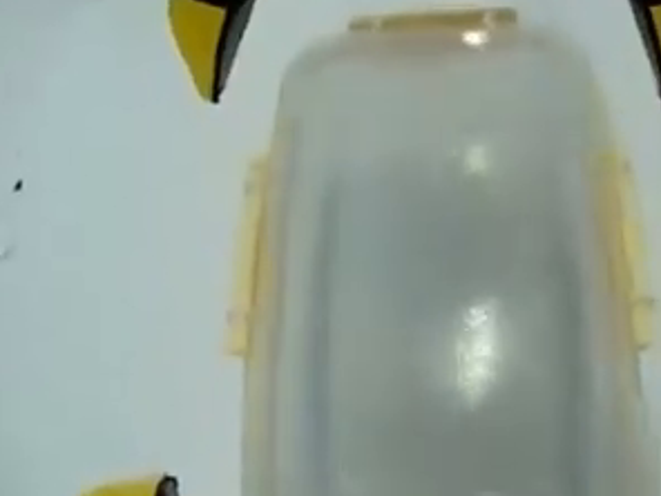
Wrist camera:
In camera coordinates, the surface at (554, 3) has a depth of 24 cm.
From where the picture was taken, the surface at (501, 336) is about 18 cm away.
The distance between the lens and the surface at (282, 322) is 21 cm.
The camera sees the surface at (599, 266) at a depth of 18 cm.
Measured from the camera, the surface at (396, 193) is 22 cm away.
